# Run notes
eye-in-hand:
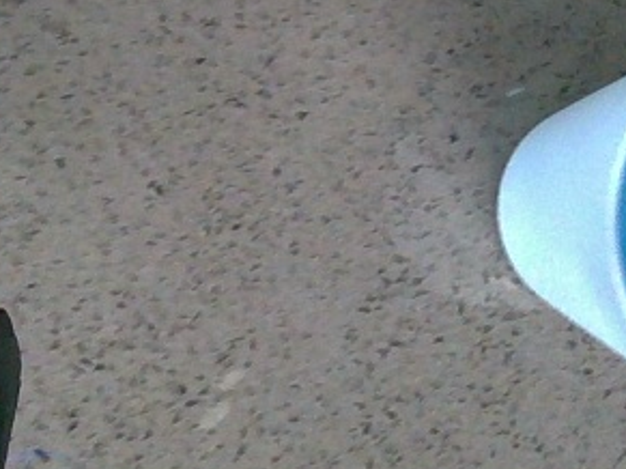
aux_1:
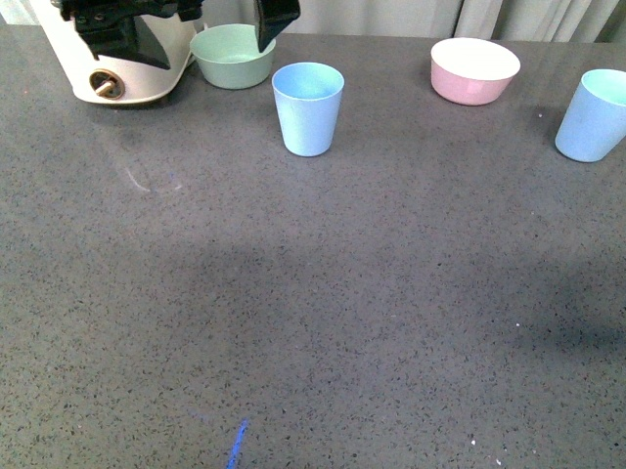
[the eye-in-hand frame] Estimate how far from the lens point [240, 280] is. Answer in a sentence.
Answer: From the lens, point [240, 280] is about 224 mm away.
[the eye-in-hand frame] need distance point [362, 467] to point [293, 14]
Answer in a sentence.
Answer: Point [362, 467] and point [293, 14] are 121 mm apart.
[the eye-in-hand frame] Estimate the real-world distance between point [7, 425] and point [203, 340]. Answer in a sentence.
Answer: Taking depth into account, point [7, 425] and point [203, 340] are 124 mm apart.
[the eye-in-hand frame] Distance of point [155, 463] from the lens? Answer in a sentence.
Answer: The scene depth at point [155, 463] is 222 mm.
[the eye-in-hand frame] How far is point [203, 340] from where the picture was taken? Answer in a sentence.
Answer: The camera sees point [203, 340] at a depth of 223 mm.
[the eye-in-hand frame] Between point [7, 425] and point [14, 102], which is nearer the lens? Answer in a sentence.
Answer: Of point [14, 102] and point [7, 425], the shallower in depth is point [7, 425].
